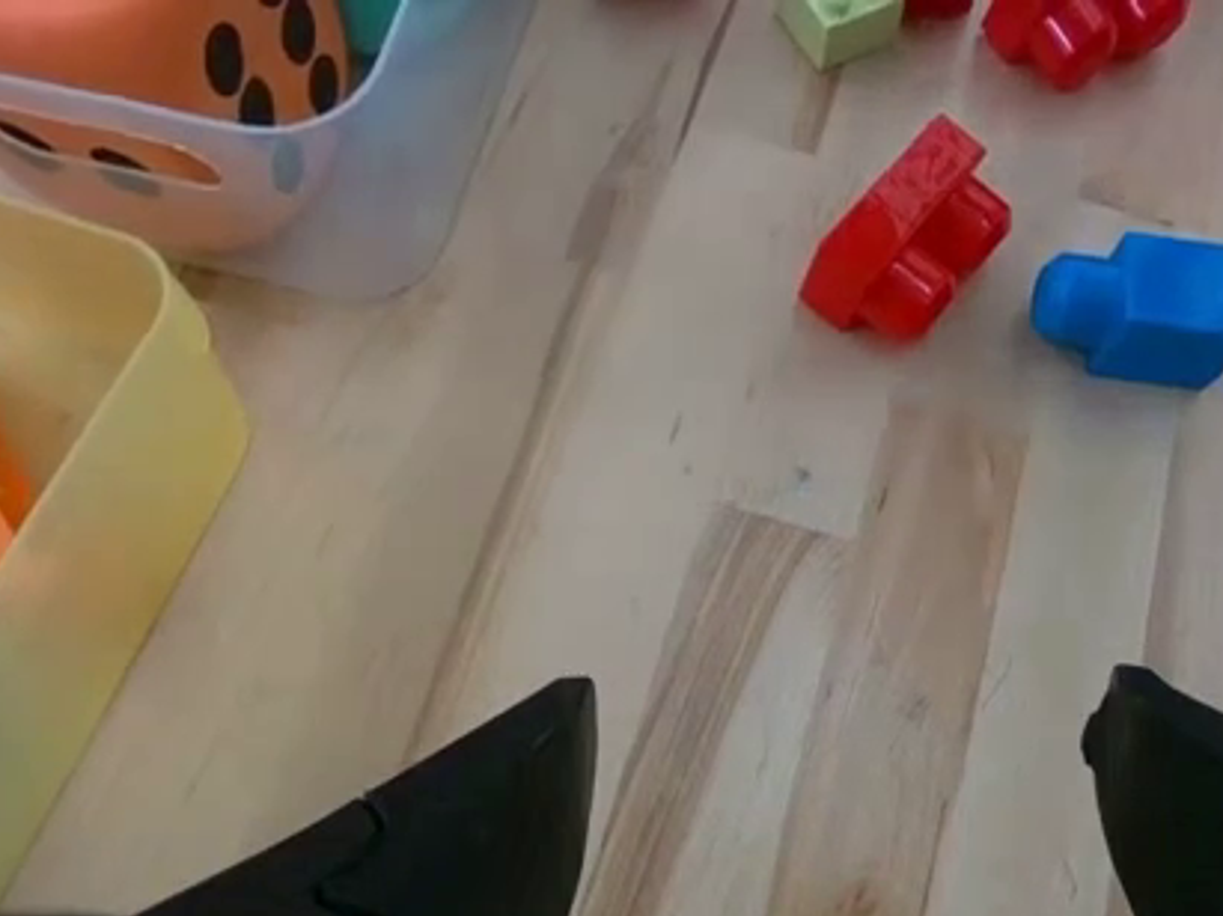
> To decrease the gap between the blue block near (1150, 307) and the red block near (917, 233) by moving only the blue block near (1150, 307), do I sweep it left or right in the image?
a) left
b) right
a)
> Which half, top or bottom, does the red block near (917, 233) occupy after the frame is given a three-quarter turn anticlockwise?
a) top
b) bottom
b)
